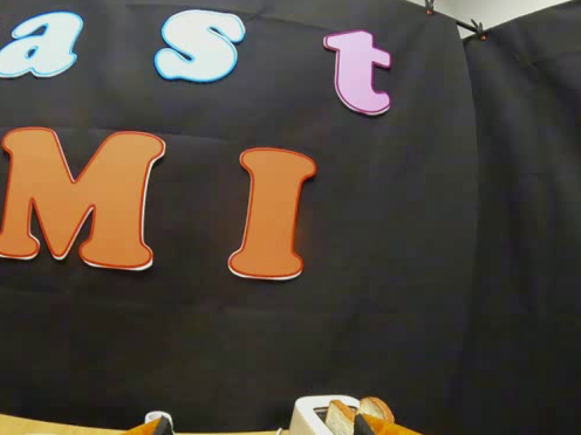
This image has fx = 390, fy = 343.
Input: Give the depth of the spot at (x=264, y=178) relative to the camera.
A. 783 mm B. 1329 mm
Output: A
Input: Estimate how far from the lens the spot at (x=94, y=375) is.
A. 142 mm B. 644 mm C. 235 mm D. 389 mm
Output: B
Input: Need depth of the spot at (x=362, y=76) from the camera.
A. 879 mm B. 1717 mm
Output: A
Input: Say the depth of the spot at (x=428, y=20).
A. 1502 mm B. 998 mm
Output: B
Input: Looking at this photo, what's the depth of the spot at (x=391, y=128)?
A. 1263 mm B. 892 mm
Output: B
